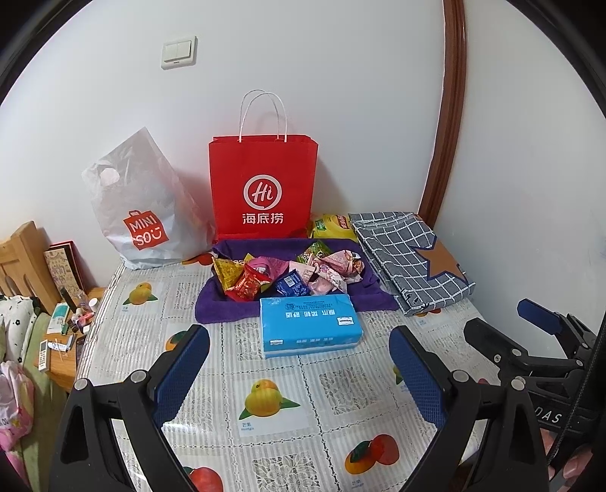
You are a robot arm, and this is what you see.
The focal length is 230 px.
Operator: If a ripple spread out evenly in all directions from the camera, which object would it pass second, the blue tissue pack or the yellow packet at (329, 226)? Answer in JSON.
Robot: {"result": "the yellow packet"}
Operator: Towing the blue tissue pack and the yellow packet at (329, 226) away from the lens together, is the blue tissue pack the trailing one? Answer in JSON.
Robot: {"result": "yes"}
